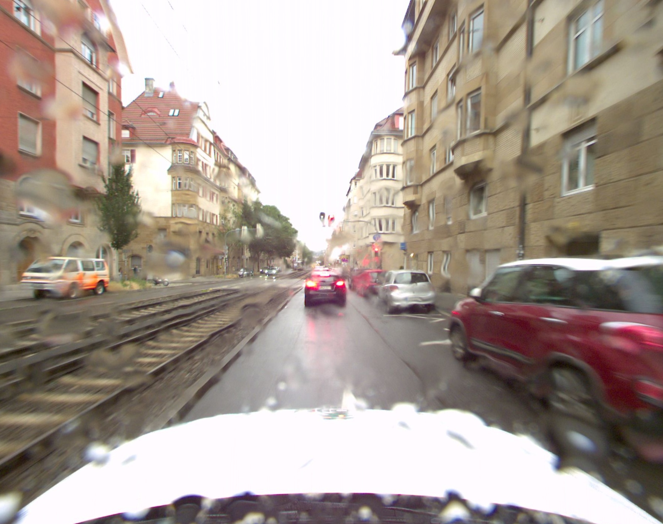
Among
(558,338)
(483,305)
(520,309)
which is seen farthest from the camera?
(483,305)

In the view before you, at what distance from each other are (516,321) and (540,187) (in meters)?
9.18

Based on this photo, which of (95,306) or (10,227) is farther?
(10,227)

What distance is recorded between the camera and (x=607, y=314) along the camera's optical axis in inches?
122

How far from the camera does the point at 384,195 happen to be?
4498 cm

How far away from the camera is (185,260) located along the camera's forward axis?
151 feet

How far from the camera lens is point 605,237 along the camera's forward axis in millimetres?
8998

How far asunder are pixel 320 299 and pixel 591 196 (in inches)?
361

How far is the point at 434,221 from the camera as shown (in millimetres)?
22321

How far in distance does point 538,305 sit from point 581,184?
8167 millimetres

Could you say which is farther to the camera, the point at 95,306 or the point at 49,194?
the point at 49,194

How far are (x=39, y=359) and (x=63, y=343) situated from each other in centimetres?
173

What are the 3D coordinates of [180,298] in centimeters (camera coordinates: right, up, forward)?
(-739, -178, 1756)

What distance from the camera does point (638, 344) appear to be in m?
2.92

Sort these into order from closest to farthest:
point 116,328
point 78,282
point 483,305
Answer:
point 483,305, point 116,328, point 78,282

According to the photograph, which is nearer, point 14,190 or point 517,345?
point 517,345

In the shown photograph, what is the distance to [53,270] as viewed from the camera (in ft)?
51.4

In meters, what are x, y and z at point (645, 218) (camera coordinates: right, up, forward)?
(6.58, 0.90, 8.01)

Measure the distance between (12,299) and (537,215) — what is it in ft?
67.7

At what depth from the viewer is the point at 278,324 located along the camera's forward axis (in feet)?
32.5

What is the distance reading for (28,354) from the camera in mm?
6278

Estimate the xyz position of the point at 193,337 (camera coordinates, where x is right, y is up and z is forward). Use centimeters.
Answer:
(-322, -173, 837)

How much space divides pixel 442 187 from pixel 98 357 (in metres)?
19.0
